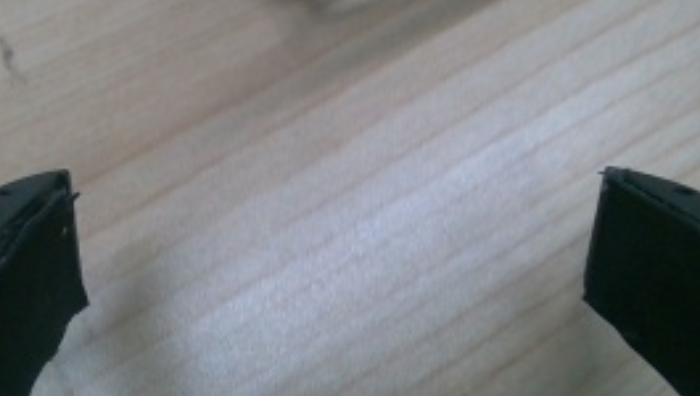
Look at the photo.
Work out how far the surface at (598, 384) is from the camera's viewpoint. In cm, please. approx. 11.2 centimetres
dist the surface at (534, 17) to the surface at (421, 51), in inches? approx. 1.1 inches
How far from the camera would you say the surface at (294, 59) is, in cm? approx. 13.1 centimetres
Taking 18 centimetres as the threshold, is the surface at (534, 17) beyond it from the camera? no
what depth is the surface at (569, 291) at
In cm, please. approx. 11.8 centimetres
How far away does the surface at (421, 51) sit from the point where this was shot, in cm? approx. 13.4 centimetres
